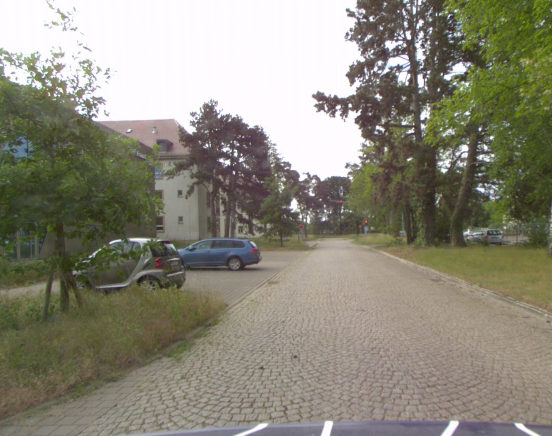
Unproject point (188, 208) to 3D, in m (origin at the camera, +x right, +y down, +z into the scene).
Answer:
(-11.02, -1.14, 50.87)

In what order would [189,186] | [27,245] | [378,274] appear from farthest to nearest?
1. [189,186]
2. [378,274]
3. [27,245]

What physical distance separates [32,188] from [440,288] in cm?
977

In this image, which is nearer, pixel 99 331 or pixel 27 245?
pixel 99 331

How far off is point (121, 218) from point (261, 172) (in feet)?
129

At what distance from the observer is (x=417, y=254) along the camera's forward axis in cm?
1857

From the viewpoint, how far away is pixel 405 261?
18.4m

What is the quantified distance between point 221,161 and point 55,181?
47.6m

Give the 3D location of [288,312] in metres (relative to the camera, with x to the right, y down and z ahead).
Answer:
(0.31, 2.08, 8.08)

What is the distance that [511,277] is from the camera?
9.71m

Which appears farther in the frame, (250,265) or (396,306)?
(250,265)

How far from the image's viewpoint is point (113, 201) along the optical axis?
6892mm

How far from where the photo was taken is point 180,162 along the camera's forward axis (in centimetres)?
4683

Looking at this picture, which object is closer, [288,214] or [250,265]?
[250,265]

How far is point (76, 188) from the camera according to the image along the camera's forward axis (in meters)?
6.51

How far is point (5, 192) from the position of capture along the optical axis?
20.7 feet

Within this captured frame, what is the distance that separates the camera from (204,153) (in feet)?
143

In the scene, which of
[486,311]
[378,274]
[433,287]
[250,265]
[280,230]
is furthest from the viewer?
[280,230]

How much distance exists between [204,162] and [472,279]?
38.4 meters

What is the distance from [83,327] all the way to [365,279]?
342 inches

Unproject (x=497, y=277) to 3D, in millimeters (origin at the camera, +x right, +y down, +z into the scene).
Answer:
(6326, 1676, 9696)

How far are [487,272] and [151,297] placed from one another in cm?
970

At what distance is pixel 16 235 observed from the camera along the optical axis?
21.1 feet
